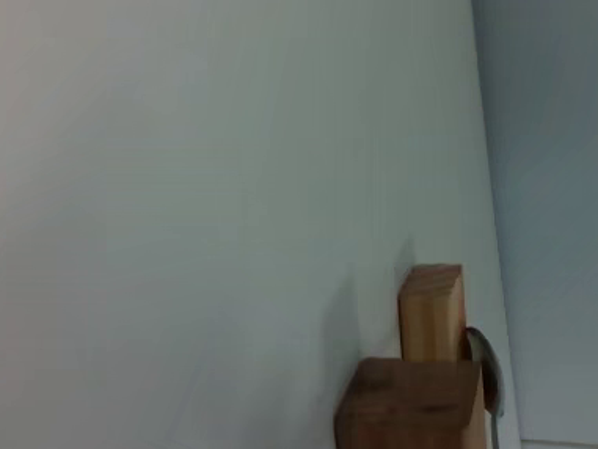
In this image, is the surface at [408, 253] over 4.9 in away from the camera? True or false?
True
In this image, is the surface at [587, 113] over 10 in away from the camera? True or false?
True
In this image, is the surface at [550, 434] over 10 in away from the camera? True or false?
True
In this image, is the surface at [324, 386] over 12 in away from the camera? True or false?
False
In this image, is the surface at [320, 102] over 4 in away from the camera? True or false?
True
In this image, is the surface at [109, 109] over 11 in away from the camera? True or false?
False
